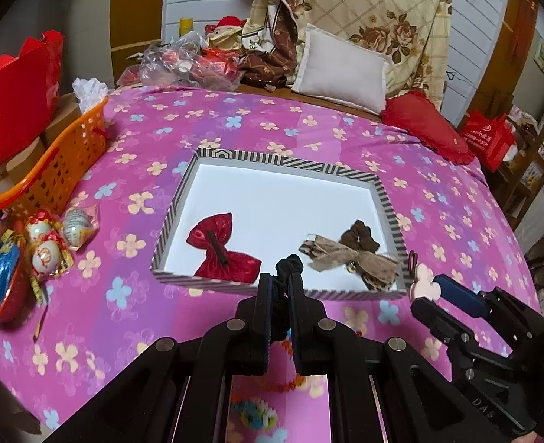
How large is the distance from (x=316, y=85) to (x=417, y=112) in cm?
42.6

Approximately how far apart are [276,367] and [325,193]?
282 mm

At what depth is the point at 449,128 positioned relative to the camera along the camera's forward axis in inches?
25.68

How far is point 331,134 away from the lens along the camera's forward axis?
1.715 feet

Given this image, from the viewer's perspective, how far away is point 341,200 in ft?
1.243

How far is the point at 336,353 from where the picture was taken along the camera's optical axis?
6.3cm

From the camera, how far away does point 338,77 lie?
760mm

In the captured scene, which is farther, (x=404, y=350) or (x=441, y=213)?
(x=441, y=213)

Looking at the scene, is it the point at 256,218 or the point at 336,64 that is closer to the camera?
the point at 256,218

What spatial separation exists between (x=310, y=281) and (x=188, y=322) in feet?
0.515

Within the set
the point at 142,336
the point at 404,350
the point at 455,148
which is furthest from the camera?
the point at 455,148

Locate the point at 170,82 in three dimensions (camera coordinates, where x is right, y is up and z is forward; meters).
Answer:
(-0.351, 0.480, 0.630)

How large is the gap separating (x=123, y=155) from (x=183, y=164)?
0.146 metres

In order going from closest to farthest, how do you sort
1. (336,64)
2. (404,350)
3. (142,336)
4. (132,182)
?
(404,350) < (142,336) < (132,182) < (336,64)

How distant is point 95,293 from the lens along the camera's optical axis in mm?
219

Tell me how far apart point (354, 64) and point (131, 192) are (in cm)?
94.7

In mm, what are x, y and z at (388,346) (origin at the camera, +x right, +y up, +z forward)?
(40, -43, 63)

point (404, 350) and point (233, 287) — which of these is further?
point (233, 287)

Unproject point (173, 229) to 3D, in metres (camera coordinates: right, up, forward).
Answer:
(-0.132, -0.010, 0.285)

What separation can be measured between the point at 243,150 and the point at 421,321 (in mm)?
410

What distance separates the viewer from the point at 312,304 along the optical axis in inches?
3.61

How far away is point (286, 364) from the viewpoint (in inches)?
8.37

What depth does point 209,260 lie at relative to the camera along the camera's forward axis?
265 millimetres
